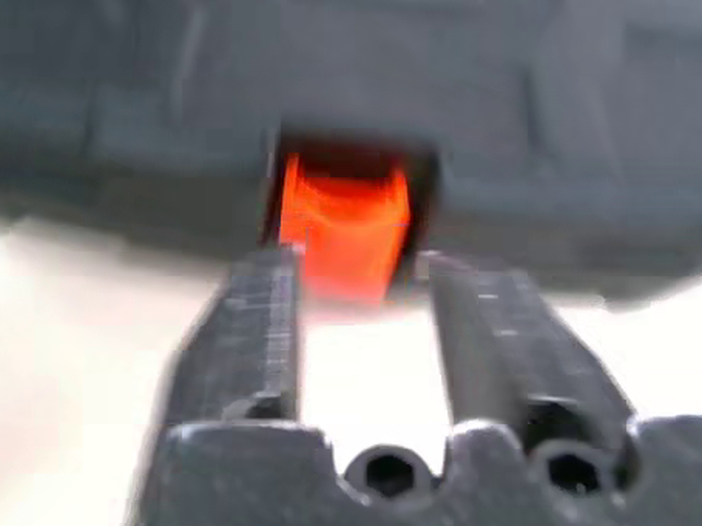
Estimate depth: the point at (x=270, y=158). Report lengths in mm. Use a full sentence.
The point at (x=270, y=158) lies at roughly 129 mm from the camera.
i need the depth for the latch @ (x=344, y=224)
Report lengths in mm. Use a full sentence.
The latch @ (x=344, y=224) is at a depth of 134 mm.
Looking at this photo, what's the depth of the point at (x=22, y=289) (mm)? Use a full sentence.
The distance from the camera to the point at (x=22, y=289) is 165 mm.
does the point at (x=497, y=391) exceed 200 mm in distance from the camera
no
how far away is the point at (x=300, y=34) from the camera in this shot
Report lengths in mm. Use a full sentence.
The camera is separated from the point at (x=300, y=34) by 143 mm.
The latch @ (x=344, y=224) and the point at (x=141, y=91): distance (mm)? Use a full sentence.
The vector from the latch @ (x=344, y=224) to the point at (x=141, y=91) has a length of 53 mm.
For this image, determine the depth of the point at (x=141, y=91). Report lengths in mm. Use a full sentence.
The camera is separated from the point at (x=141, y=91) by 130 mm.
